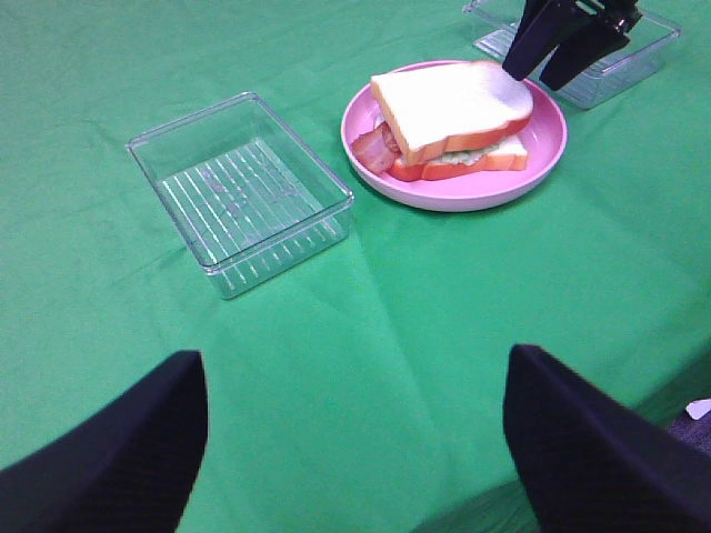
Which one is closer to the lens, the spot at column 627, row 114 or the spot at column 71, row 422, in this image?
spot at column 71, row 422
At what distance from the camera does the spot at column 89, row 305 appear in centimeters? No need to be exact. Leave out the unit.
45
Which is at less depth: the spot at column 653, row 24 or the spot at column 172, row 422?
spot at column 172, row 422
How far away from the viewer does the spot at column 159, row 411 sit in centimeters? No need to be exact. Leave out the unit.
9
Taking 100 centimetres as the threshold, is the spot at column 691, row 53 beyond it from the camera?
no
